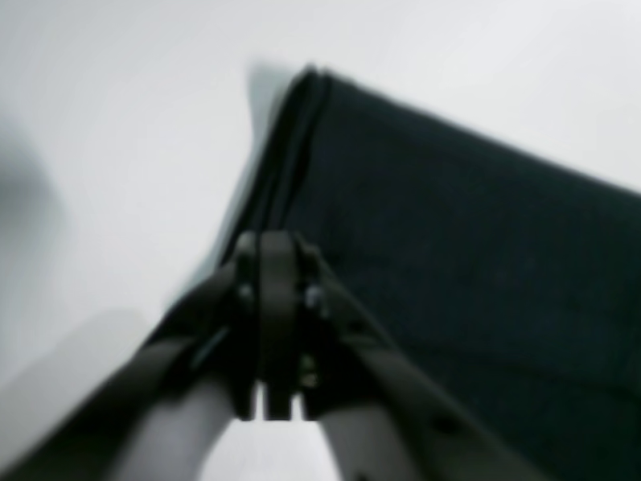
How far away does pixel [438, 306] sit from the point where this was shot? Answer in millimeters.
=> 216mm.
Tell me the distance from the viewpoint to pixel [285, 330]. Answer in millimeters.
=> The depth is 94mm.
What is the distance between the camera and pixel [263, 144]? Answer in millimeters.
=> The depth is 229mm.
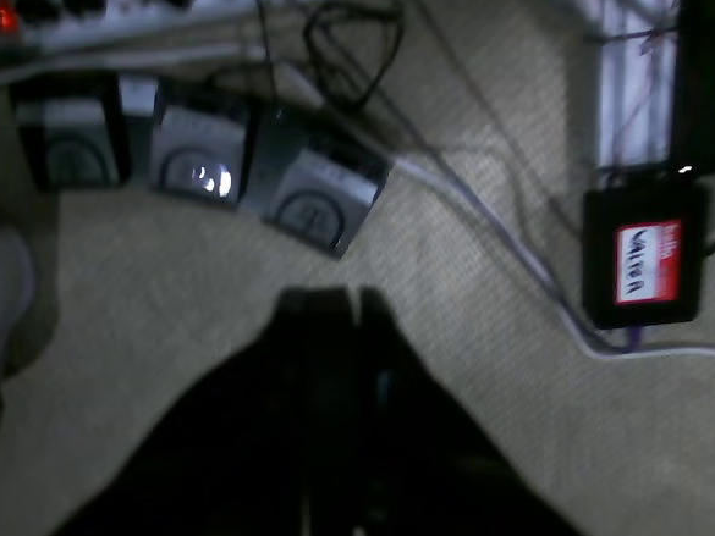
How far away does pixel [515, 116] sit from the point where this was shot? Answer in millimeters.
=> 650mm.
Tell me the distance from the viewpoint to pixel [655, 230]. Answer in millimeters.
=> The depth is 606mm.
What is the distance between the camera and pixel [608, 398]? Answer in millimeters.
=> The depth is 775mm.
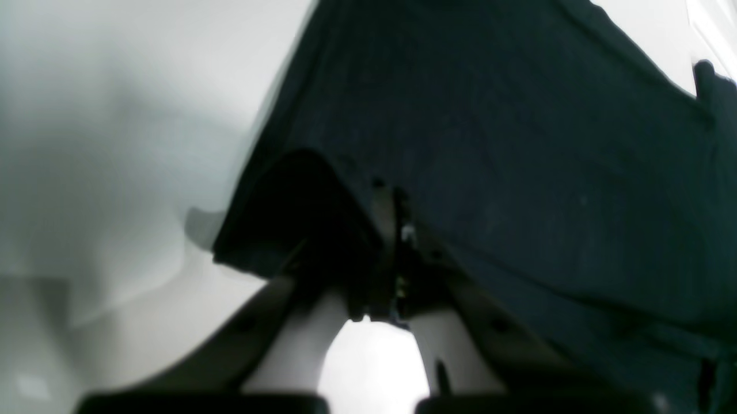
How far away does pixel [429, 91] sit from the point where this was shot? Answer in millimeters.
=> 226mm.
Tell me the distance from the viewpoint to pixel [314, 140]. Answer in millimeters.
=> The depth is 187mm.
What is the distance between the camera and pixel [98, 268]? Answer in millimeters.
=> The depth is 140mm.
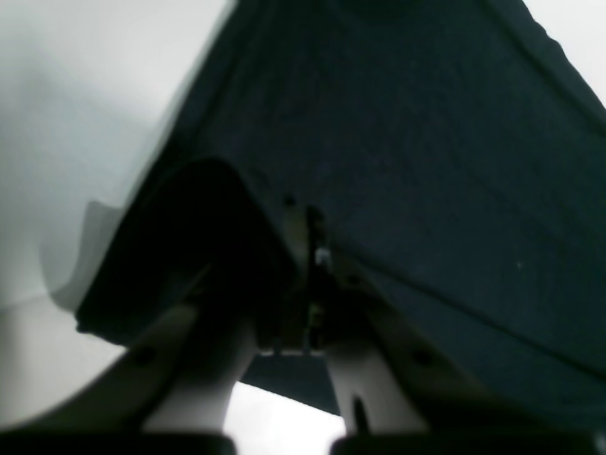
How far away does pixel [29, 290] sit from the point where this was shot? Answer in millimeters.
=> 125mm.
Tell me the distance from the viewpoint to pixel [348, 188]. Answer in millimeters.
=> The depth is 203mm.
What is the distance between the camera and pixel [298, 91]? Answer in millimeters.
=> The depth is 193mm.
